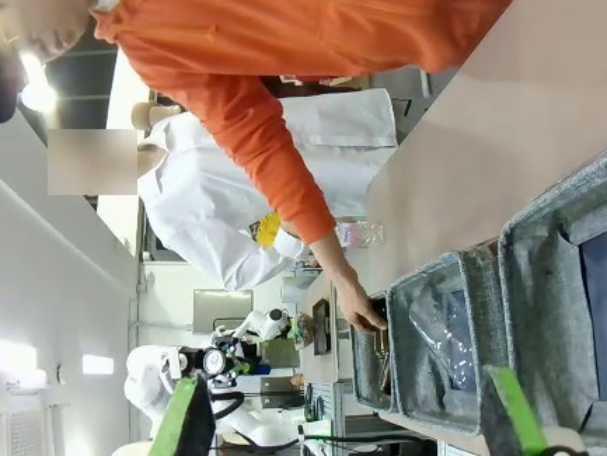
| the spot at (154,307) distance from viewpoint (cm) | 542.9 |
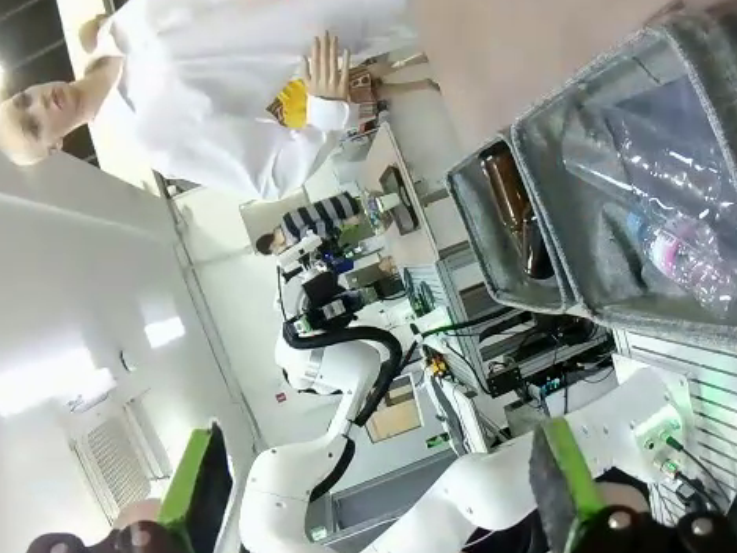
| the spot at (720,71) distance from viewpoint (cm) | 27.0 |
